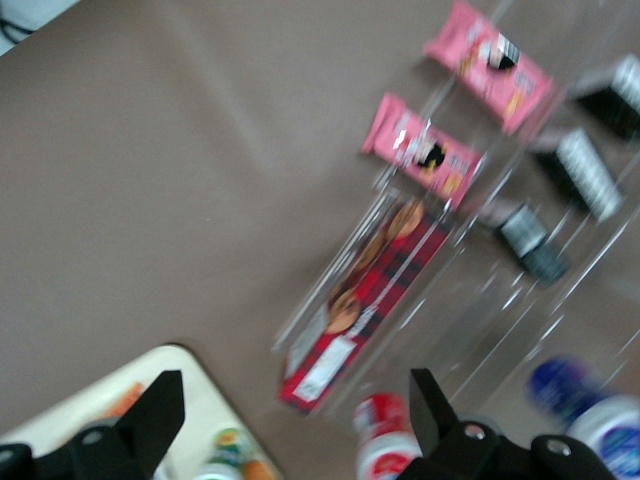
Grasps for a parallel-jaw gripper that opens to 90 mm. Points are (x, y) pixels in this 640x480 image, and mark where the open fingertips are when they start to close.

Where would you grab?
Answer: [[489, 260], [543, 222]]

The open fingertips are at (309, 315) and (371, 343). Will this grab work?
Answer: Yes

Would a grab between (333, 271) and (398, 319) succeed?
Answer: Yes

